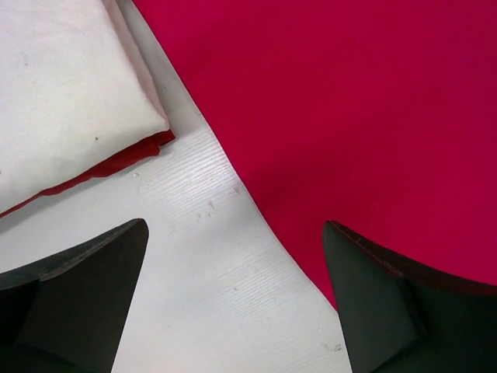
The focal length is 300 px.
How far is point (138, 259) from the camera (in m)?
0.141
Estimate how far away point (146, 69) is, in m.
0.264
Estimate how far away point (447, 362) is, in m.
0.062
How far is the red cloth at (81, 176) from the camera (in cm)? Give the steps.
Physical size ~ 14.9 cm
Opposite edges: (23, 202), (173, 137)
Apparent size = sqrt((173 - 23)**2 + (202 - 137)**2) = 163 px
Distance from the camera = focal length * physical size / apparent size = 300 * 14.9 / 163 = 27.4 cm
